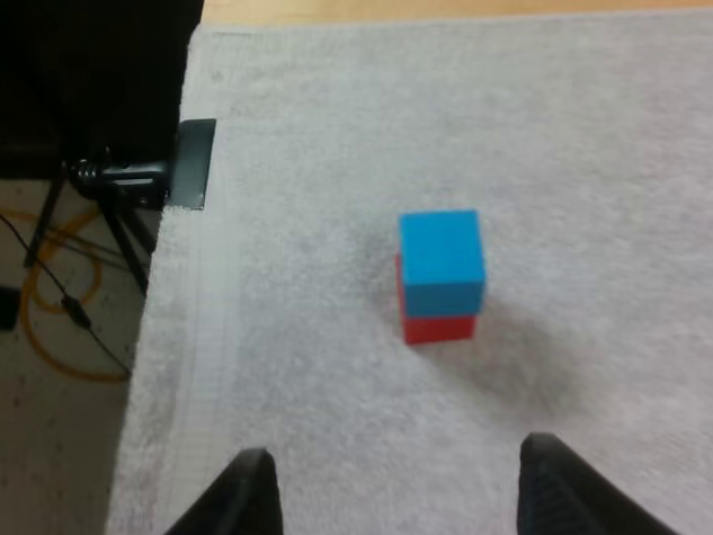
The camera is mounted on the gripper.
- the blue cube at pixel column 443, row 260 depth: 32 cm
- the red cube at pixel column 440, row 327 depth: 36 cm
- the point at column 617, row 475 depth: 34 cm
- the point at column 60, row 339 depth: 119 cm
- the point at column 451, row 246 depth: 32 cm
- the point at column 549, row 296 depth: 39 cm
